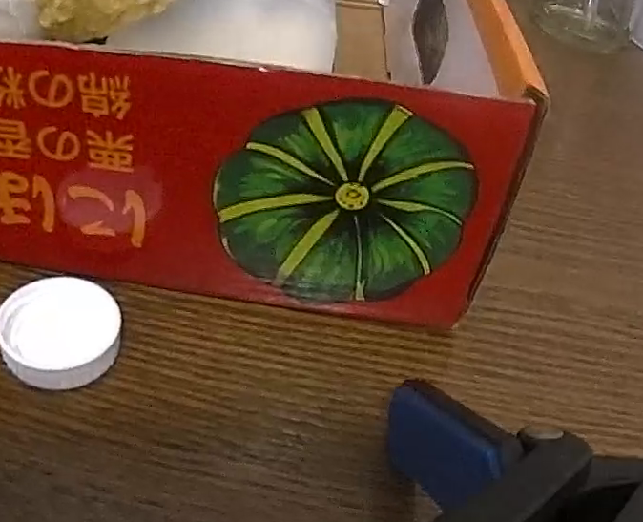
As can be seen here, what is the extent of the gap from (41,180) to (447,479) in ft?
0.379

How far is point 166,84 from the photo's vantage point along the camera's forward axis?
142mm

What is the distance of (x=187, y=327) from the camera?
179 mm

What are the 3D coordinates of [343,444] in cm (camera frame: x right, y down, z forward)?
(0.6, 4.2, 16.2)

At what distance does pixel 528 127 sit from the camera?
149 millimetres

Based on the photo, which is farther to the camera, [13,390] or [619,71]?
[619,71]

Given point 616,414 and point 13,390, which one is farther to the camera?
point 616,414

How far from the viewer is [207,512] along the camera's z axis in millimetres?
143

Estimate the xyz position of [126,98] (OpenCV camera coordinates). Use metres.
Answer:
(-0.041, -0.035, 0.145)

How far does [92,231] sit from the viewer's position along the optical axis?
17.2 cm

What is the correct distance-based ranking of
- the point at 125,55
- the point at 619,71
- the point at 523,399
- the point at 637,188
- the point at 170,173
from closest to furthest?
the point at 125,55 < the point at 170,173 < the point at 523,399 < the point at 637,188 < the point at 619,71

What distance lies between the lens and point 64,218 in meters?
0.170

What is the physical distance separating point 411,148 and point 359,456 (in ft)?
0.229

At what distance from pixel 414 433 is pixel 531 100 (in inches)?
2.86

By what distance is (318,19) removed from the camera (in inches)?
7.82

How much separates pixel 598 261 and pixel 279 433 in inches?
5.11

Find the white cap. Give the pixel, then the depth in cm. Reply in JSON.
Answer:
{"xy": [57, 333], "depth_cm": 16.0}

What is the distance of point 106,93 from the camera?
14.4cm
